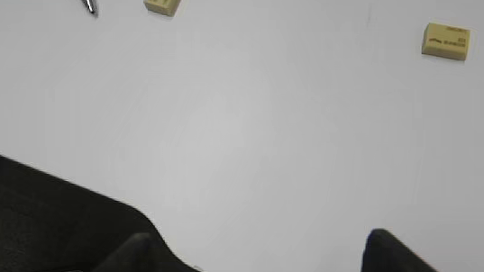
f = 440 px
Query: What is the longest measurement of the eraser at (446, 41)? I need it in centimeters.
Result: 3.3
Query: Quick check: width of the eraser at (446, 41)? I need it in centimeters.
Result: 2.3
